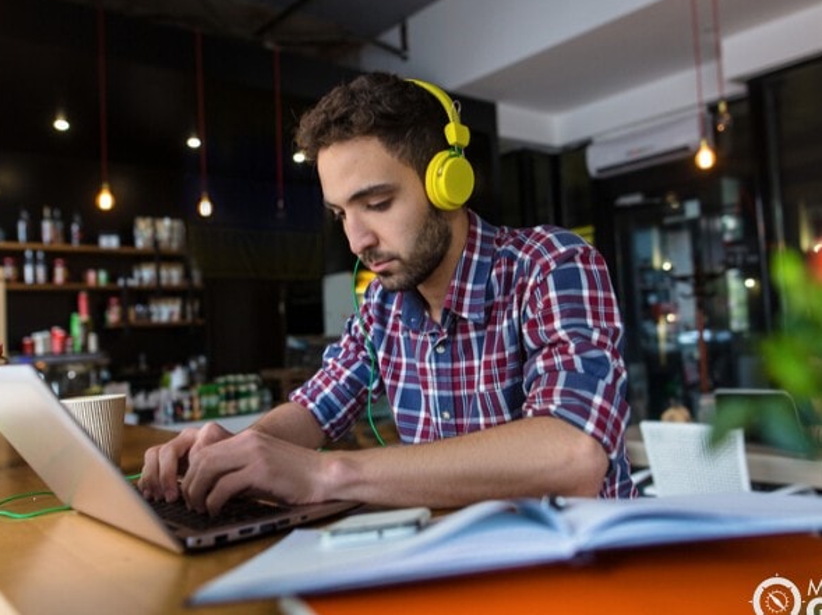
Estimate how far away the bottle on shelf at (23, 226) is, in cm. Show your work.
Endpoints: (23, 209), (22, 243)
True span ≈ 26.0 cm
Span in the image = √((23 - 22)² + (243 - 209)²) = 34 px
Focal length ≈ 720 px
Distance from the camera = focal length × true span / span in the image = 720 × 26.0 / 34 = 550.6 cm
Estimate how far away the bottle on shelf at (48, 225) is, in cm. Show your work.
Endpoints: (48, 206), (48, 244)
True span ≈ 29.8 cm
Span in the image = 244 - 206 = 38 px
Distance from the camera = focal length × true span / span in the image = 720 × 29.8 / 38 = 564.6 cm
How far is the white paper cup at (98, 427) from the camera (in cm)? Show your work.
Endpoints: (63, 398), (119, 466)
True span ≈ 15.3 cm
Span in the image = √((119 - 63)² + (466 - 398)²) = 88 px
Distance from the camera = focal length × true span / span in the image = 720 × 15.3 / 88 = 125.2 cm
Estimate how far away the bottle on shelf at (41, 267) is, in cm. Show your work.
Endpoints: (40, 250), (42, 284)
True span ≈ 26.0 cm
Span in the image = √((42 - 40)² + (284 - 250)²) = 34 px
Distance from the camera = focal length × true span / span in the image = 720 × 26.0 / 34 = 550.6 cm
